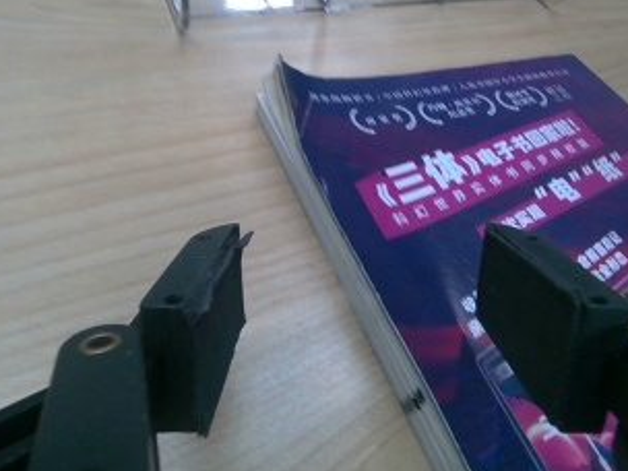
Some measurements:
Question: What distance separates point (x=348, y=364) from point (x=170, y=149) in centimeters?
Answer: ~10cm

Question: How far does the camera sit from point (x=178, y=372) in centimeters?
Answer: ~7cm

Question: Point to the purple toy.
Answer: not in this picture

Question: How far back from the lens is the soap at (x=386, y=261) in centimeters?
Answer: soap not found

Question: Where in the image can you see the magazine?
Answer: (x=496, y=160)

